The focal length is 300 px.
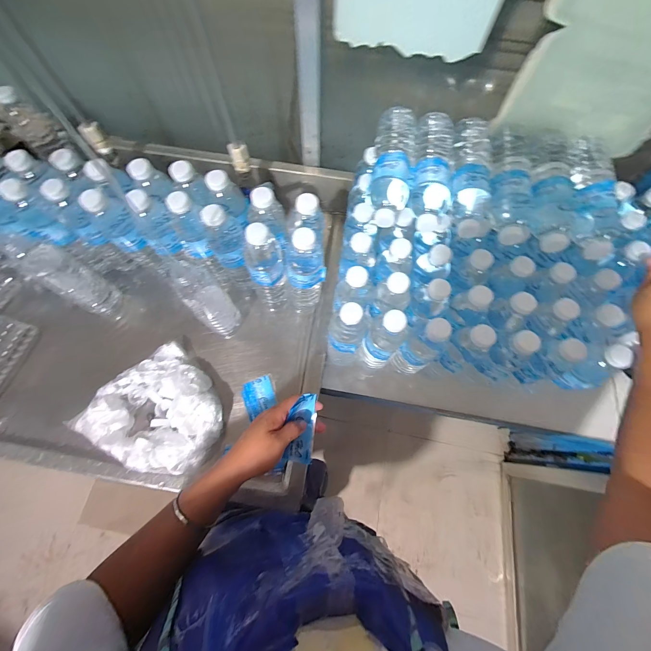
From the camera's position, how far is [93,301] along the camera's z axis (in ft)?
1.846

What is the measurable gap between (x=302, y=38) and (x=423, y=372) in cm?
57.9

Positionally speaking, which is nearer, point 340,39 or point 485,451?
point 340,39

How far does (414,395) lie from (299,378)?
0.771ft

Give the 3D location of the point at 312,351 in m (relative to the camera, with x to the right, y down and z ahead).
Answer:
(-0.025, 0.049, 0.571)

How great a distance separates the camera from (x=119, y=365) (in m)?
0.638

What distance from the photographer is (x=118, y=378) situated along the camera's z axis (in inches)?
20.90

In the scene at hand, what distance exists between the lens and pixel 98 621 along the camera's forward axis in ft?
0.841

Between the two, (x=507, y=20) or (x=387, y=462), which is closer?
(x=507, y=20)

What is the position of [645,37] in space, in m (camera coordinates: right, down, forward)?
(0.403, -0.361, 0.373)

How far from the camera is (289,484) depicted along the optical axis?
19.68 inches

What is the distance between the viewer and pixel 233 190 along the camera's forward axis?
48.7cm

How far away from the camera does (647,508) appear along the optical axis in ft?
0.932

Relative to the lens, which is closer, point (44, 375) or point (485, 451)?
point (44, 375)

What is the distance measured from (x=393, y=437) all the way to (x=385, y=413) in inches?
4.15

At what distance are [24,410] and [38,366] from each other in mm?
81

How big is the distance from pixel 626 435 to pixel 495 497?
1163 millimetres

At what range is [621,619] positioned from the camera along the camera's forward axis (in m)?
0.213

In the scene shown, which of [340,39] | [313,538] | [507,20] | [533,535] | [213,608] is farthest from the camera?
[533,535]

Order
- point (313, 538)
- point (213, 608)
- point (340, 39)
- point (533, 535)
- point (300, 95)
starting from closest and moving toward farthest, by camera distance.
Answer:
point (213, 608) → point (313, 538) → point (340, 39) → point (300, 95) → point (533, 535)

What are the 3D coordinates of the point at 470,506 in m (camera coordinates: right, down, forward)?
(0.614, 0.766, 1.257)

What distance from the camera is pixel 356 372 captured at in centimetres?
60.1

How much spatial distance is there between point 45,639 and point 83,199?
0.482 m
